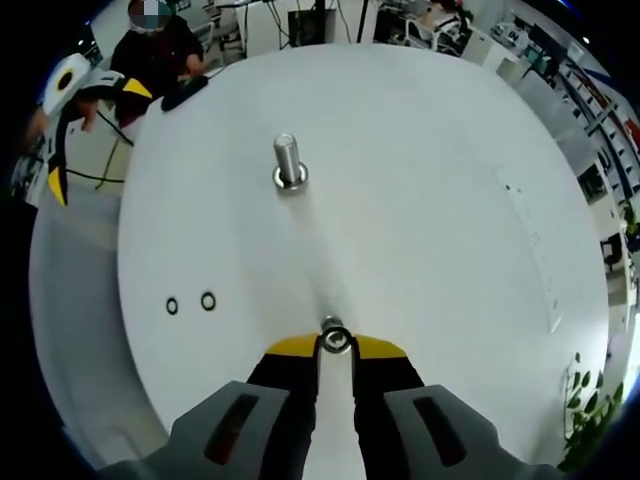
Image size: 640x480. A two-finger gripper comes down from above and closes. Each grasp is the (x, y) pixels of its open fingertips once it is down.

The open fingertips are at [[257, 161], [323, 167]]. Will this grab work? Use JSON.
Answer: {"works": true}

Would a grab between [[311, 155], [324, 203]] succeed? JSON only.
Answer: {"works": false, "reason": "slips"}

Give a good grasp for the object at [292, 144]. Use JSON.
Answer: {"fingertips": [[267, 168], [310, 159]]}

